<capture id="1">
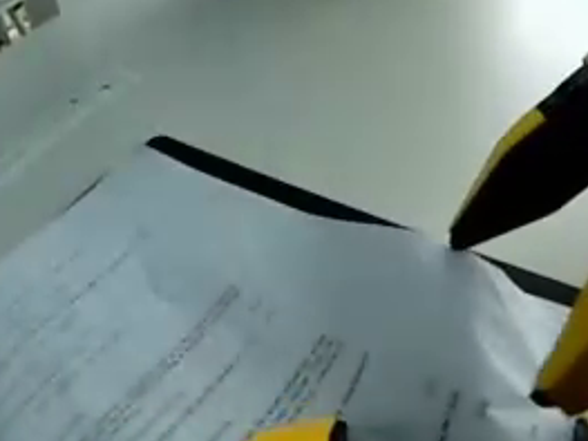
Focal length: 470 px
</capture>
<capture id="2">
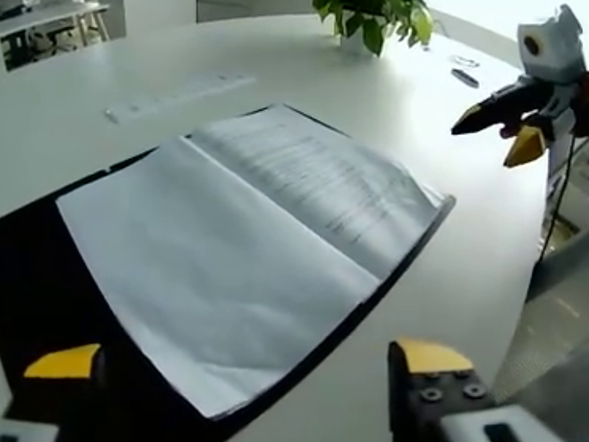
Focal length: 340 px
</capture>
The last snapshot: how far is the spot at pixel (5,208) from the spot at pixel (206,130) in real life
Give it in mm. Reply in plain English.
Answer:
The distance from the spot at pixel (206,130) to the spot at pixel (5,208) is 281 millimetres.
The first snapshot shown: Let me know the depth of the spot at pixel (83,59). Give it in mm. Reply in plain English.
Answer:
The z-distance from the camera to the spot at pixel (83,59) is 494 millimetres.
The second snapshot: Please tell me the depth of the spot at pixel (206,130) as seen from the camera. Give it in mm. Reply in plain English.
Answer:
The depth of the spot at pixel (206,130) is 419 millimetres.
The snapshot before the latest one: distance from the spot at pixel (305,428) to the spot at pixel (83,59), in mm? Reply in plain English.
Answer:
The spot at pixel (83,59) lies at a distance from the spot at pixel (305,428) of about 518 millimetres.
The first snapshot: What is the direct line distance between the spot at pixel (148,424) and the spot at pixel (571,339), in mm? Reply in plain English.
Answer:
The straight-line distance between the spot at pixel (148,424) and the spot at pixel (571,339) is 134 millimetres.
